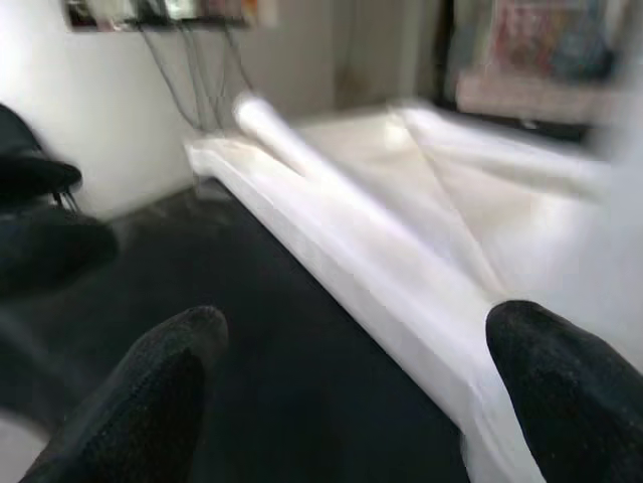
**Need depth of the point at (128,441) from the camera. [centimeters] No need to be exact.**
That's 6cm.

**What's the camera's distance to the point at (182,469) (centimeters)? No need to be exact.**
That's 7cm.

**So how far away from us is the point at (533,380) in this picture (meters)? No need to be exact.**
0.08m or so.

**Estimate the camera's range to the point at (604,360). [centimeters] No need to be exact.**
I'd estimate 7cm.

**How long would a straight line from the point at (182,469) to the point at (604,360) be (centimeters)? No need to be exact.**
roughly 8cm

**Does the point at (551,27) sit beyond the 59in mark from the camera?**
No

